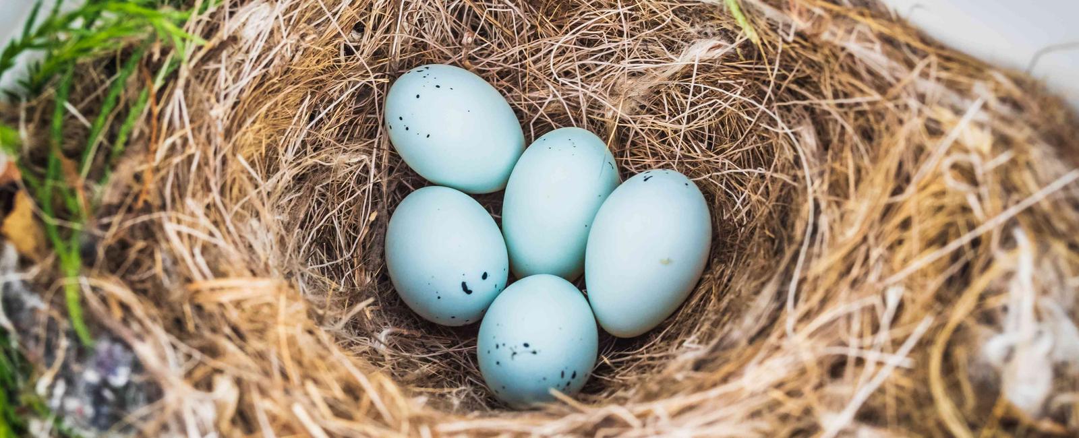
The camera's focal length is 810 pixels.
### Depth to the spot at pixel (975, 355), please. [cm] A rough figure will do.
Its depth is about 7cm.

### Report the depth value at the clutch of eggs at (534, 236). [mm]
That's 94mm.

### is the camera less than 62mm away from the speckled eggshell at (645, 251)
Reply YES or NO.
NO

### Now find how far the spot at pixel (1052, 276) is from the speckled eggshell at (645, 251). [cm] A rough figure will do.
Estimated: 4cm.

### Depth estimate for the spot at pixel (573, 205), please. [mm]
It's roughly 93mm from the lens.

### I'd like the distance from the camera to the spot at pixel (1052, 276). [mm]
I'd estimate 66mm.

